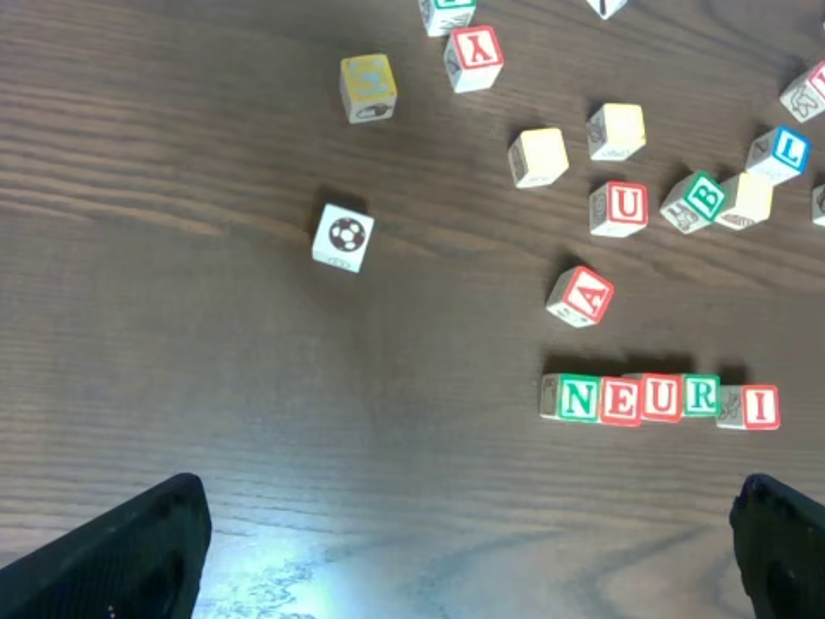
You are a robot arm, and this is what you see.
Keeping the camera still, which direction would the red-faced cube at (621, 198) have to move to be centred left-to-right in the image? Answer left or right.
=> Left.
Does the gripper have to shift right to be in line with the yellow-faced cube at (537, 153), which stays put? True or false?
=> True.
